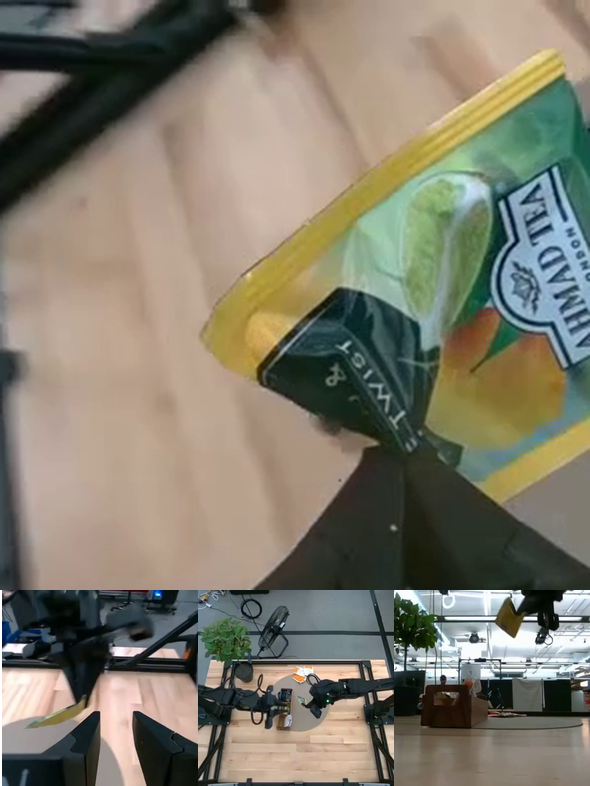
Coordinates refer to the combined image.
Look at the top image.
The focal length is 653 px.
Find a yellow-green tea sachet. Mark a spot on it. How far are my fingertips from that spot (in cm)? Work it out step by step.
Where the fingertips would meet: pixel (398, 476), depth ≈ 10.9 cm
Yellow-green tea sachet: pixel (472, 272), depth ≈ 10.9 cm
Forward = object depth - fingertip depth = 10.9 - 10.9 = 0.0 cm
Right of the fingertips ≈ 1.2 cm
Down from the fingertips ≈ -3.4 cm
Straight-line distance = sqrt(forward^2 + right^2 + down^2) = sqrt(0.0^2 + 1.2^2 + (-3.4)^2) = 3.6 cm
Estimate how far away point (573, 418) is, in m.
0.117
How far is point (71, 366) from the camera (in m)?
0.489
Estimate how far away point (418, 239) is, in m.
0.106
